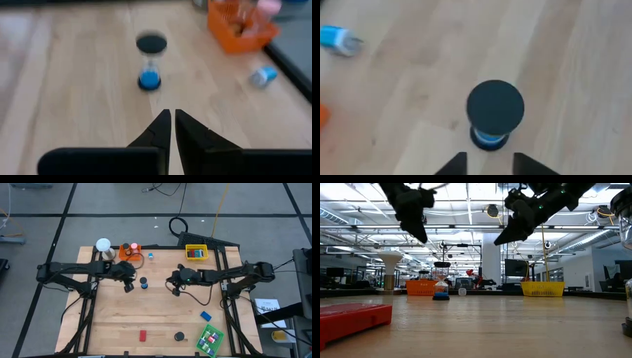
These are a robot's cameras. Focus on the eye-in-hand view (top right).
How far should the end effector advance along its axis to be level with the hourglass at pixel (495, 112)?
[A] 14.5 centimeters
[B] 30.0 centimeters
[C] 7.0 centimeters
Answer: C
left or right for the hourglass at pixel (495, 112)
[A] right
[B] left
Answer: A
